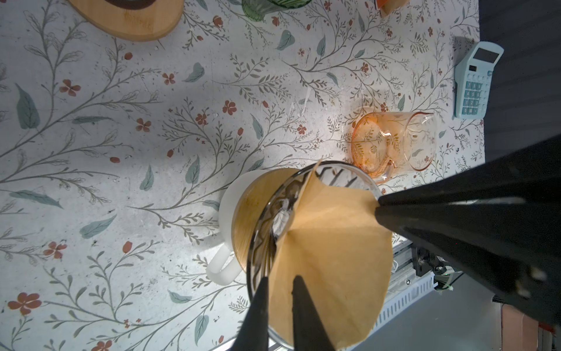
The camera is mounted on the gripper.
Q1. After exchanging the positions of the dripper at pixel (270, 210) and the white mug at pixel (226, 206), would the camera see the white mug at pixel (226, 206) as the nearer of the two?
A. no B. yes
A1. B

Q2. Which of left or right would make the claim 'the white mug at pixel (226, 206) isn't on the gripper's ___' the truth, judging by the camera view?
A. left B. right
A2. B

